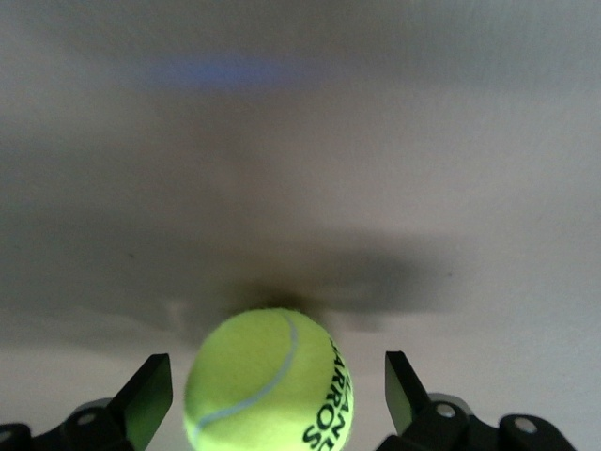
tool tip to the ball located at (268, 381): 4.5 centimeters
